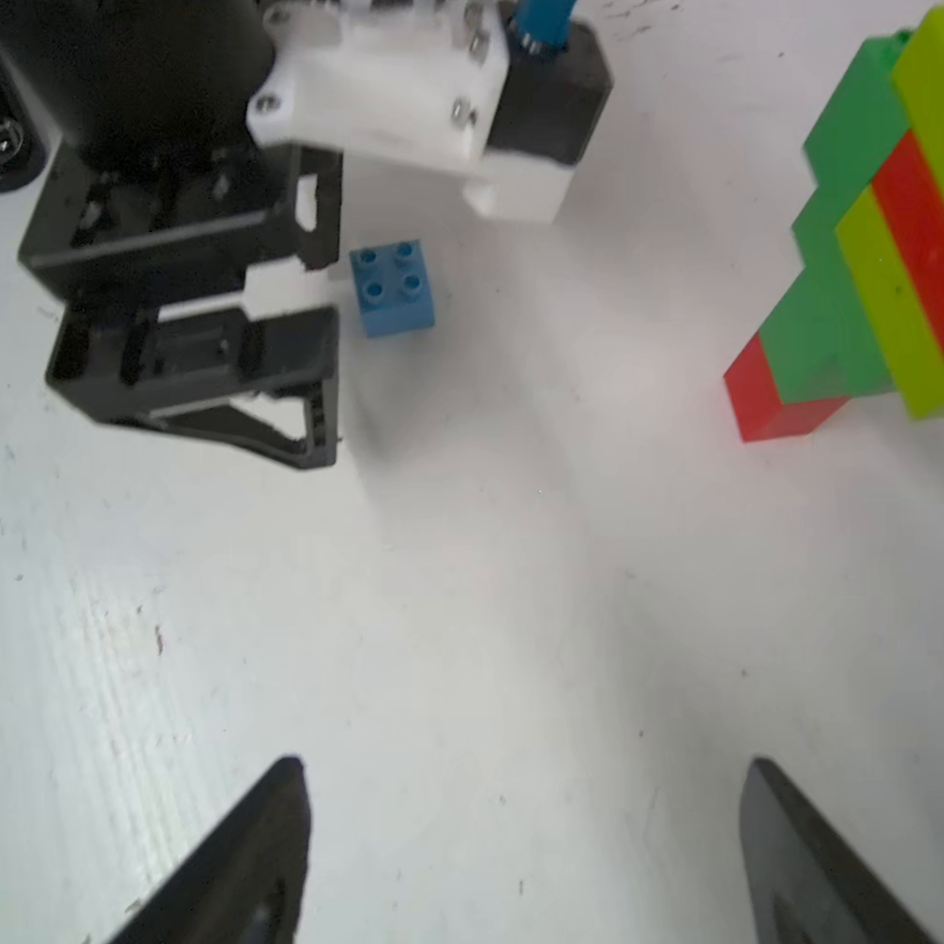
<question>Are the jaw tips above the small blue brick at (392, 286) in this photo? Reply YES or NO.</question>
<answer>NO.</answer>
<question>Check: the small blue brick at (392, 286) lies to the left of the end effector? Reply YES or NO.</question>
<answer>YES</answer>
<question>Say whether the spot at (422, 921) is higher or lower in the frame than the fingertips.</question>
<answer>Lower.</answer>
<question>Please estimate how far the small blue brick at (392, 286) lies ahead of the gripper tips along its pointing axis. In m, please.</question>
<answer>0.215 meters.</answer>
